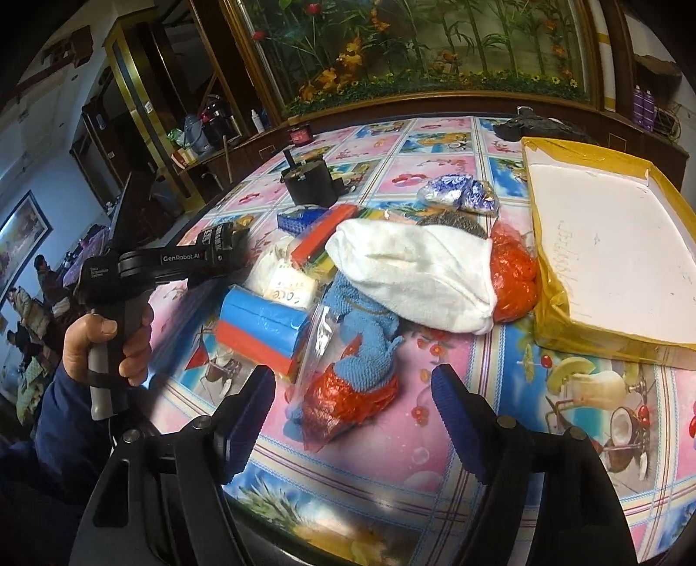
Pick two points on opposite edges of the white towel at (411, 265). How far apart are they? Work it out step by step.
Real size ≈ 6.2 cm
Opposite edges: (404, 318), (417, 225)
Size in pixels = √((417 - 404)² + (318 - 225)²) = 94 px
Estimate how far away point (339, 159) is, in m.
0.48
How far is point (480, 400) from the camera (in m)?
0.08
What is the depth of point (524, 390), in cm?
14.5
